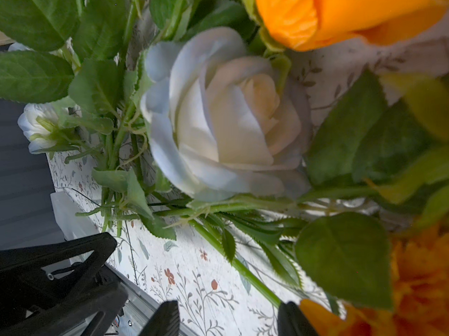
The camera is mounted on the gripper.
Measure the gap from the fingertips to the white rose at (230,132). The gap between the jaw tips and the white rose at (230,132) is about 6.6 cm.
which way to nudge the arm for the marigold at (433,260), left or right In the photo, the marigold at (433,260) is found to the right of the gripper.
